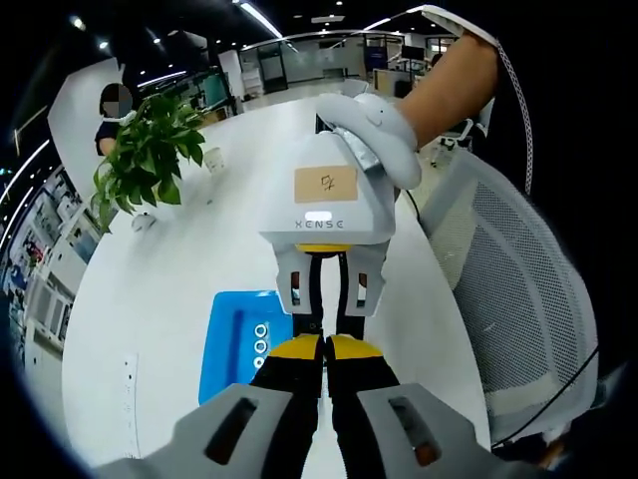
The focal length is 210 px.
What's the depth to the container at (224, 349)? -> roughly 9.6 inches
Could you estimate how far point (341, 150) is from the camera? -> roughly 3.4 inches
Is point (370, 167) or is point (238, 191) the farther one from the camera? -> point (238, 191)
Distance of point (286, 156) from the lens? -> roughly 3.5 inches
I need the actual distance from point (370, 167) to the container at (224, 349), not the on-screen one. -> roughly 11.4 inches
For this image, determine the depth of point (394, 66). -> roughly 139.8 inches
Depth reading at point (494, 209)? -> roughly 9.4 inches
Any idea how far point (238, 191) is from point (394, 66)? -> roughly 214.2 inches
